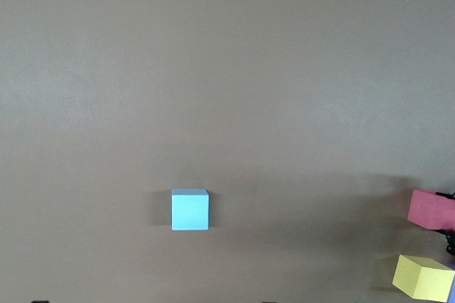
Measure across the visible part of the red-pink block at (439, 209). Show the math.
True size ≈ 5.8 cm
Edges: (435, 229), (442, 196)
Size in pixels = √((442 − 435)² + (229 − 196)²) = 34 px
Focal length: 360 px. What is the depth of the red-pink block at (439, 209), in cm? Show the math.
Depth = focal length × true size ÷ size in pixels = 360 × 5.8 ÷ 34 = 61.4 cm
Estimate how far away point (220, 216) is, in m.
0.649
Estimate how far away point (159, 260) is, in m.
0.660
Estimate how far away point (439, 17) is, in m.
0.603
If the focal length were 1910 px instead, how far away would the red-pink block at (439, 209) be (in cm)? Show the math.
Depth = focal length × true size ÷ size in pixels = 1910 × 5.8 ÷ 34 = 325.8 cm
